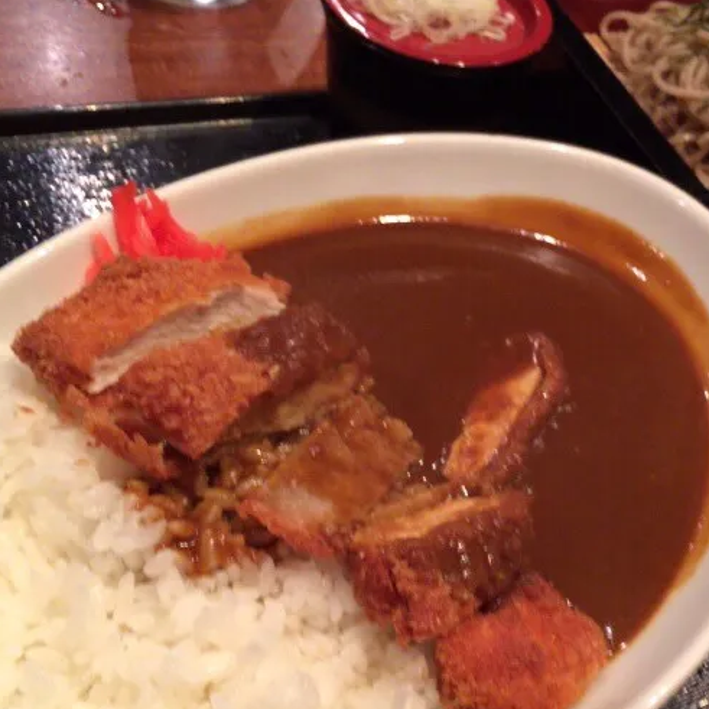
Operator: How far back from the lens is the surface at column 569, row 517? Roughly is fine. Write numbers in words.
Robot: thirty-eight centimetres
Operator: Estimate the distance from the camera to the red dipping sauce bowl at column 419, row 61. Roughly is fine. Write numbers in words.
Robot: forty-six centimetres
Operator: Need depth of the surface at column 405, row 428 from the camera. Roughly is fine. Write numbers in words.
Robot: thirty-nine centimetres
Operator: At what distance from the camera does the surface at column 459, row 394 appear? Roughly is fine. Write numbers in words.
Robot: forty centimetres
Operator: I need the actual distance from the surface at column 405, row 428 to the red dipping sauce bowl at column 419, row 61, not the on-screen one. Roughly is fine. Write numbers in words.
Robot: fifteen centimetres
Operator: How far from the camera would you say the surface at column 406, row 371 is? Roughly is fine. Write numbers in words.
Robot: forty centimetres
